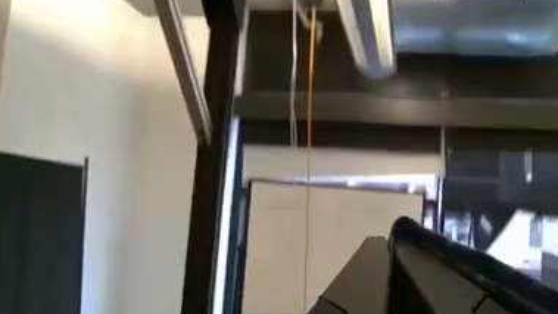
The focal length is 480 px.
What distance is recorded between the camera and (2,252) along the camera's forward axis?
234.4cm

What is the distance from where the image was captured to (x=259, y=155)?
356.2 cm

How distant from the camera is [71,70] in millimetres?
3031

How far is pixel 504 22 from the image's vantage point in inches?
113.45

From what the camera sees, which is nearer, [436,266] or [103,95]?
[436,266]

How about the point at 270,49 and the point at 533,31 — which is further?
the point at 270,49

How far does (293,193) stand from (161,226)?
98.9 centimetres

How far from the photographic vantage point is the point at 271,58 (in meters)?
3.614

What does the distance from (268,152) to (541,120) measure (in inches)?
76.65

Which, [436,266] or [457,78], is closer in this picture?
[436,266]

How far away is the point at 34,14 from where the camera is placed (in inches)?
111.02

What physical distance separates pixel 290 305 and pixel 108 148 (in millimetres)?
1565

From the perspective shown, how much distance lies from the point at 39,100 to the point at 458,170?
264.5 cm

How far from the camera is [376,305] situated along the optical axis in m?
0.069

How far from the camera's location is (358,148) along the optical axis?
344.6 centimetres

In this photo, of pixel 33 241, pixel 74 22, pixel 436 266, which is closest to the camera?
pixel 436 266

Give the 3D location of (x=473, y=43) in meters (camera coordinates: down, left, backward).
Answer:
(-0.777, -1.330, -3.138)

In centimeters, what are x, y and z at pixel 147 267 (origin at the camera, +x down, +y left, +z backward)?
(77.8, 90.0, -346.8)

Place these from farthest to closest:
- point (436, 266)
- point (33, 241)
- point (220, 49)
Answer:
point (33, 241), point (220, 49), point (436, 266)

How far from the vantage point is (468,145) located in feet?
10.681

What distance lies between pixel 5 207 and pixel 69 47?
3.591ft

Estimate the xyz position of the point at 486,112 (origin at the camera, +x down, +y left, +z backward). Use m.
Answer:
(-0.314, -1.466, -3.212)

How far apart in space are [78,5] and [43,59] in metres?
0.453
